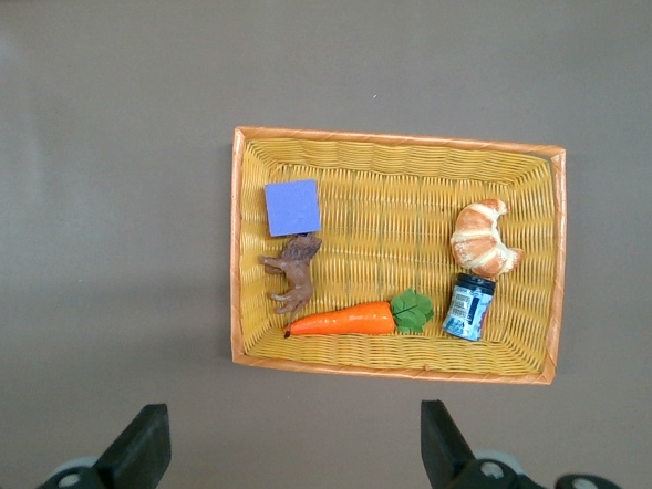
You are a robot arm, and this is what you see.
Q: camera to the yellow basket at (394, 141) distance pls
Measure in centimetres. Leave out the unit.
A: 49.2
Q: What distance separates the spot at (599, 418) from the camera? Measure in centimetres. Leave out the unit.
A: 56.9
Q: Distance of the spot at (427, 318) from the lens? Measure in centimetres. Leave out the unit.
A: 54.1
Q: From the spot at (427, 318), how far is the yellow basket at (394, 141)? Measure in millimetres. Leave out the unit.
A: 223
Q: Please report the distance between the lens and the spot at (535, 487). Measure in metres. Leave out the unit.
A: 0.105
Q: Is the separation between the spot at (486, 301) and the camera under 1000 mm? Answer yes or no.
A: yes
